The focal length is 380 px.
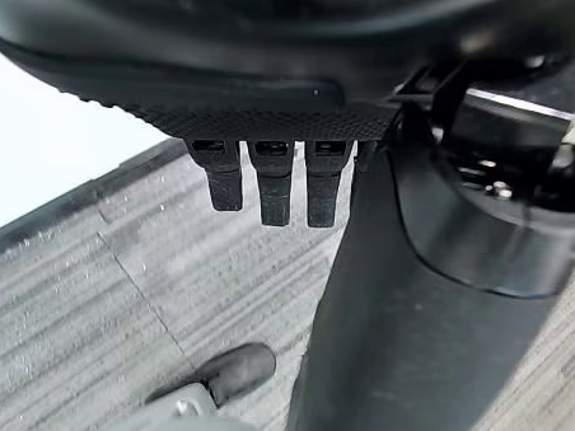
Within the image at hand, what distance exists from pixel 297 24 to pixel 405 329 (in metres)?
0.051

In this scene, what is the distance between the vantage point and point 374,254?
6.5 cm

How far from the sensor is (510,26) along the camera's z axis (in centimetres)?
4.7

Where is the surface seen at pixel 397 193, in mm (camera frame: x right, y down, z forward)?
(17, -3, 59)

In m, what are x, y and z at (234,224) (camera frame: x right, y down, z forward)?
(-0.079, 0.013, 0.587)

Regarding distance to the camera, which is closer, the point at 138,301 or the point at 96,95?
the point at 96,95

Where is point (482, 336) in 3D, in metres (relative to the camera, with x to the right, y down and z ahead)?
(0.032, 0.020, 0.062)

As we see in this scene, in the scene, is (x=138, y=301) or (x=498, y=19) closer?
(x=498, y=19)

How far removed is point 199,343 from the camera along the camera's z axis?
55.5 centimetres

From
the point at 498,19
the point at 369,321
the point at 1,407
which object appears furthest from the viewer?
the point at 1,407

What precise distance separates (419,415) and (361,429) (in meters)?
0.014

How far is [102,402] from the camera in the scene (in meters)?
0.526

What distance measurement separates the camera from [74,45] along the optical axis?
0.055m

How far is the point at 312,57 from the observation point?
0.053 metres

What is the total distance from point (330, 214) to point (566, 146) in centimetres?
12.0

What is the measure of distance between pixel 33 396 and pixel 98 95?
59.3 cm

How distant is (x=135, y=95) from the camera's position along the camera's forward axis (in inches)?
2.48

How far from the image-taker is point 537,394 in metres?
0.637

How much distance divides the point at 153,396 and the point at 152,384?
0.050 feet

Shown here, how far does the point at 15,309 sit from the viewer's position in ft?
1.715

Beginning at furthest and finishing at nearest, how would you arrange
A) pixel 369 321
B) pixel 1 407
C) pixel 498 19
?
pixel 1 407, pixel 369 321, pixel 498 19

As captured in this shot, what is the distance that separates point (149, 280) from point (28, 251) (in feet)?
0.517

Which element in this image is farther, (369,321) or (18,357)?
(18,357)
